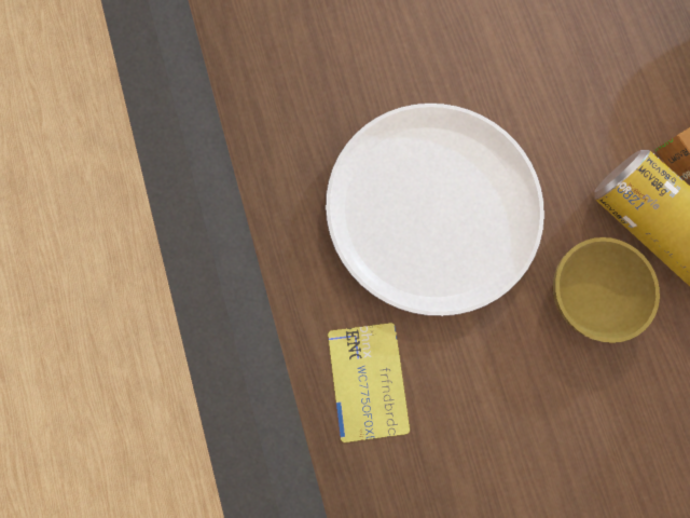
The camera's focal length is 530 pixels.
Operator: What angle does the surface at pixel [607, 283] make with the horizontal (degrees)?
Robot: 2
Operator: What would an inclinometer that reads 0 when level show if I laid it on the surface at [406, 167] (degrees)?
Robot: 0
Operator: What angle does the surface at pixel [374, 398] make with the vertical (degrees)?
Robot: 90
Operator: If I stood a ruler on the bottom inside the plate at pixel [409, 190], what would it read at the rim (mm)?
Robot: 13
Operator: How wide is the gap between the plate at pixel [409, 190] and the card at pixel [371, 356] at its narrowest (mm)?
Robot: 17
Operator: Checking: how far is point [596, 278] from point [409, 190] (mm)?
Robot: 170
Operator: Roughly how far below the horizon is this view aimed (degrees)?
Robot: 80
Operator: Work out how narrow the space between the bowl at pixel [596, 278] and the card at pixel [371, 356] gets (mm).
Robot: 125
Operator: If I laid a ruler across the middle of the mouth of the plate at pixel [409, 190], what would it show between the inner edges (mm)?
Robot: 171
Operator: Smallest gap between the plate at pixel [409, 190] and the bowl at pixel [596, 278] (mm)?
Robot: 19
